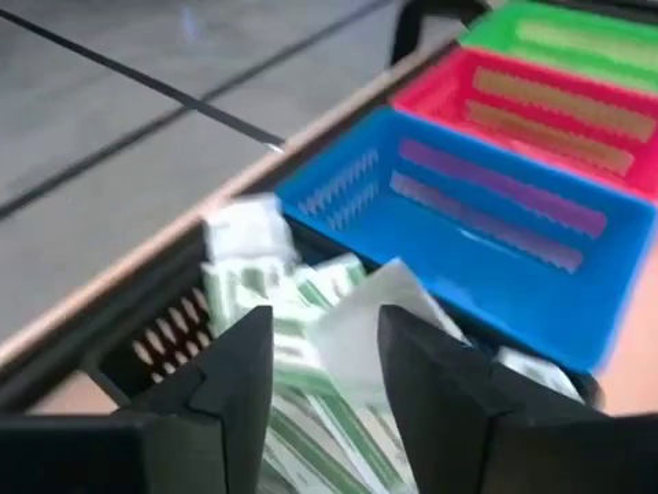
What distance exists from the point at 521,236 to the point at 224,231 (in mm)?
173

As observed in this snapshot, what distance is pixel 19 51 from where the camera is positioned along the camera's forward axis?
7.978 ft

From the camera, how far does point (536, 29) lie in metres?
0.413

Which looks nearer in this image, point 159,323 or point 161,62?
point 159,323

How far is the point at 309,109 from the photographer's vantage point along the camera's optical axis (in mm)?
2023

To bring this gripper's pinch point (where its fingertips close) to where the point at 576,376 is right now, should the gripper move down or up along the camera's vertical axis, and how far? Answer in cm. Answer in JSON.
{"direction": "down", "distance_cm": 2.5}

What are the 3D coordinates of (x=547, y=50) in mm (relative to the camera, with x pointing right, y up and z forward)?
(194, 176, 415)

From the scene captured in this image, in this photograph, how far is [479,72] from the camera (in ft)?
1.133

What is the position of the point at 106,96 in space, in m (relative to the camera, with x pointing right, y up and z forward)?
(-1.096, 0.739, 2.087)

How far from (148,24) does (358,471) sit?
316.8 cm

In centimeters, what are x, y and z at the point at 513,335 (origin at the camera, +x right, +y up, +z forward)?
(6.7, -3.2, 16.9)

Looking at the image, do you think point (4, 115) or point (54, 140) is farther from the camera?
point (4, 115)

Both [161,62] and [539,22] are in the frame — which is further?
[161,62]

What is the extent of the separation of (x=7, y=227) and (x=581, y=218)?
68.96 inches

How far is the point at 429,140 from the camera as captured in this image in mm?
271

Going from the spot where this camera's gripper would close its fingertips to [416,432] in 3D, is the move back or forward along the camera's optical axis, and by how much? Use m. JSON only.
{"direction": "back", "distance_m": 0.025}

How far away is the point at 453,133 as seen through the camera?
26.2 cm

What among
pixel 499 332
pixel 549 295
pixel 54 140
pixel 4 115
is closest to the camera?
pixel 499 332

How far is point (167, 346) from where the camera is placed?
0.606 ft

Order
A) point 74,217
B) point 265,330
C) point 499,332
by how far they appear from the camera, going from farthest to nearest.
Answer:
1. point 74,217
2. point 499,332
3. point 265,330

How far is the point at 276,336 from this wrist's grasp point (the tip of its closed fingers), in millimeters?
68

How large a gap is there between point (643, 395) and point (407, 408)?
0.619 ft

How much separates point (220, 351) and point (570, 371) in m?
0.136

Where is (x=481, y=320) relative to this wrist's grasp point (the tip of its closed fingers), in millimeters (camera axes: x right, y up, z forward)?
(57, -8, 64)

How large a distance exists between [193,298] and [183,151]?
1730 millimetres

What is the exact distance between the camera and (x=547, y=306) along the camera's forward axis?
0.810ft

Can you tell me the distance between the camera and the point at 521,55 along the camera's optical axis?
0.429m
